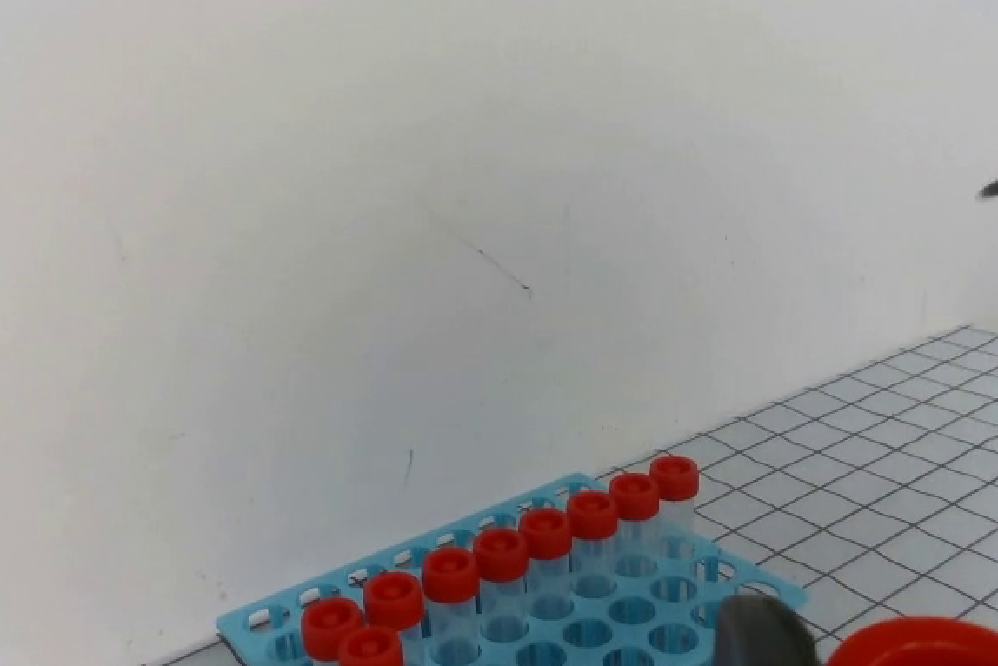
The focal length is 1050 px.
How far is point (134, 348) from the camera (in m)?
0.58
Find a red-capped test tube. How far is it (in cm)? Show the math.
Position in the image: (501, 555)
Edge pixels: (500, 527), (500, 640)
Size in pixels = 640 − 527 = 113 px
Physical size ≈ 5.9 cm
Depth = focal length × physical size ÷ size in pixels = 1050 × 5.9 ÷ 113 = 54.8 cm
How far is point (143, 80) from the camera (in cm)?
53.4
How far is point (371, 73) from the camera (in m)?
0.61
